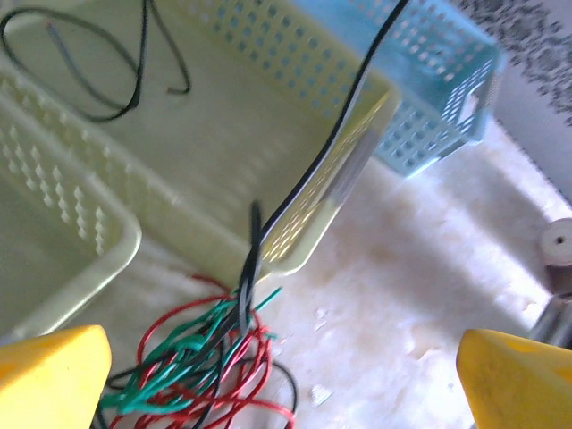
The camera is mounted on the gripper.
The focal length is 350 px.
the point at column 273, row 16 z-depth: 30.0 cm
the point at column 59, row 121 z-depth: 17.9 cm
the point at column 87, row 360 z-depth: 8.6 cm
